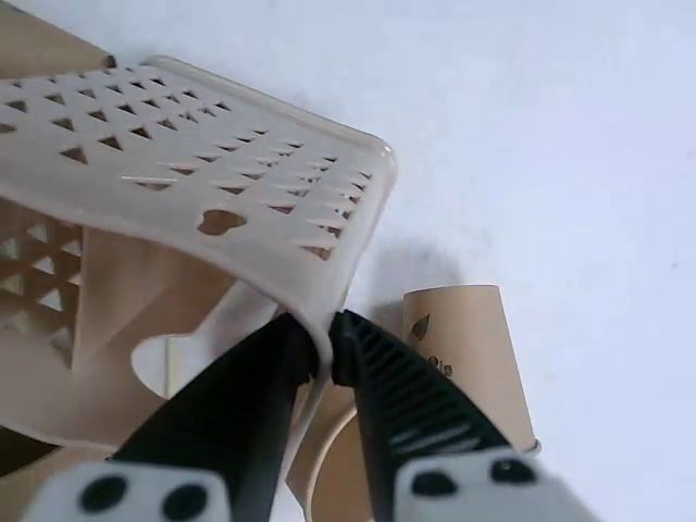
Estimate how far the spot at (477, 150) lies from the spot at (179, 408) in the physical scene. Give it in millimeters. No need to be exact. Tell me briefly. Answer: approx 266 mm
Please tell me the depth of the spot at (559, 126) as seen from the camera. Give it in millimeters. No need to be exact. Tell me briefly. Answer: Close to 325 mm.
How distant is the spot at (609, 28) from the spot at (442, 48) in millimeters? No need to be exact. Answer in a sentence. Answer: That's roughly 122 mm.
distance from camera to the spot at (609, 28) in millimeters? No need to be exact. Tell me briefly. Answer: Looks like 338 mm.
